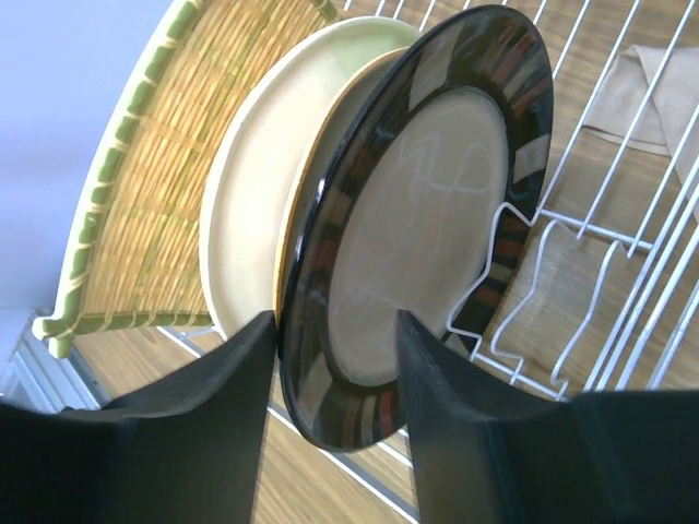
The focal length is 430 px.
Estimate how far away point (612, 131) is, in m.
0.30
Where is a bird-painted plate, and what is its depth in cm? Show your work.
Pixel: (448, 142)
Opposite edges: (291, 414), (532, 24)
Span in pixels = √((532 - 291)² + (414 - 24)²) = 458 px
True span ≈ 19.8 cm
Distance from the camera = focal length × true span / span in pixels = 430 × 19.8 / 458 = 18.6 cm
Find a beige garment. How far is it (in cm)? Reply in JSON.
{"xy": [663, 120], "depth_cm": 28.5}
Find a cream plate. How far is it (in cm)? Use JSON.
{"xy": [275, 122], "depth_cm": 18.1}
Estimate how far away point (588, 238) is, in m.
0.30
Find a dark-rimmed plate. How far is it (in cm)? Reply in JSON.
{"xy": [488, 49], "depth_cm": 17.8}
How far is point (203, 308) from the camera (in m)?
0.28
